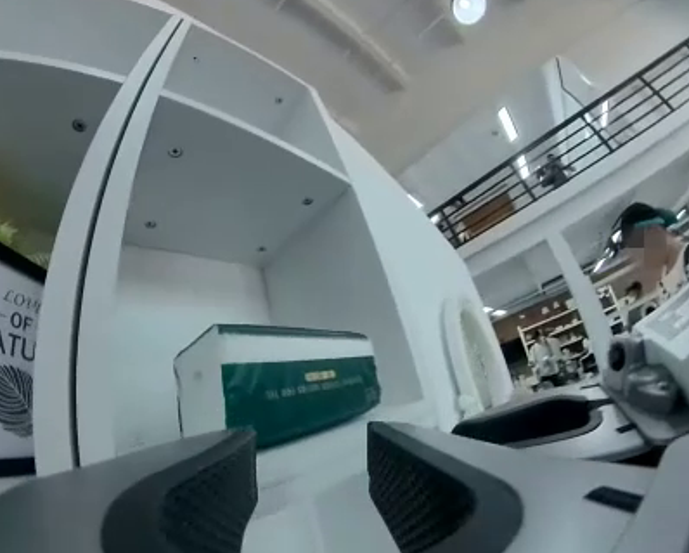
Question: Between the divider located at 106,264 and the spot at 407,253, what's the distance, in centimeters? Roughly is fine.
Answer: about 118 cm

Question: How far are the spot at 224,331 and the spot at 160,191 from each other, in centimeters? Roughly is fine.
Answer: about 24 cm

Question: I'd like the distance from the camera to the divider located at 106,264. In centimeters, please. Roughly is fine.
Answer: about 10 cm

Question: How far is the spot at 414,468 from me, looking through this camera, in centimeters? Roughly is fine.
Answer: about 6 cm

